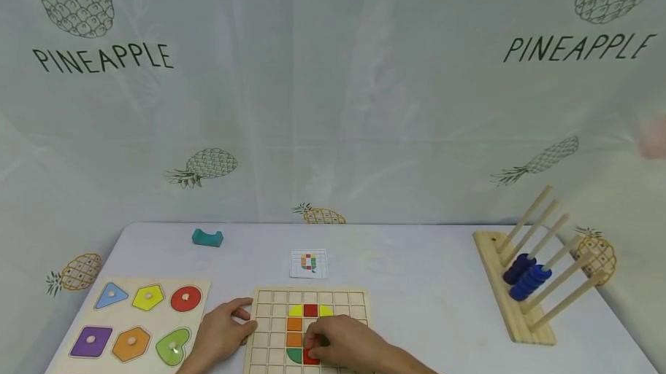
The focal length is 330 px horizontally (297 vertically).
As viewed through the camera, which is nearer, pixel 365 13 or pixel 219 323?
pixel 365 13

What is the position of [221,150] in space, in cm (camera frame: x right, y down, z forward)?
(-19.6, -7.2, 56.7)

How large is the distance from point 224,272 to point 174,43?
0.472 m

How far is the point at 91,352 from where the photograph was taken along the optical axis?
51.3 cm

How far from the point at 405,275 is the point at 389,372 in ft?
0.882

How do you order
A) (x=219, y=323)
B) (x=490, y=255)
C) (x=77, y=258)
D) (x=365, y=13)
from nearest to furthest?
(x=365, y=13) < (x=219, y=323) < (x=77, y=258) < (x=490, y=255)

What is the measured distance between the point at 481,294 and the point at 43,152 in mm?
828

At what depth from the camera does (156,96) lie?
18.53 inches

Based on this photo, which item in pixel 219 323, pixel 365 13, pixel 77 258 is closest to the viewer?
pixel 365 13

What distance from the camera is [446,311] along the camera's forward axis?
0.635 m

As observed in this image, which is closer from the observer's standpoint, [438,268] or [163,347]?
[163,347]

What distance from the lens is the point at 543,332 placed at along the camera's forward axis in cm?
61.4

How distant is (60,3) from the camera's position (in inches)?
13.75

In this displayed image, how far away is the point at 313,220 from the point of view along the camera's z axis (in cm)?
77.8

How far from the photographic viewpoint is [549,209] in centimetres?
61.3

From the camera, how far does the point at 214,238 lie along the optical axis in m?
0.716

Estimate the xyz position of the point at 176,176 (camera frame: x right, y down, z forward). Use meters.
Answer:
(-0.301, -0.024, 0.609)

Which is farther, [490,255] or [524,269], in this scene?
[490,255]

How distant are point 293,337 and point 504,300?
15.61 inches

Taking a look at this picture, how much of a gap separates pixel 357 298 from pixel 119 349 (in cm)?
43.5

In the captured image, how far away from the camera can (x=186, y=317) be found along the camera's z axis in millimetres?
579

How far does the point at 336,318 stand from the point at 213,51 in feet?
1.546

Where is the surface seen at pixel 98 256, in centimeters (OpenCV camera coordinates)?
(-51.2, 16.9, 66.4)
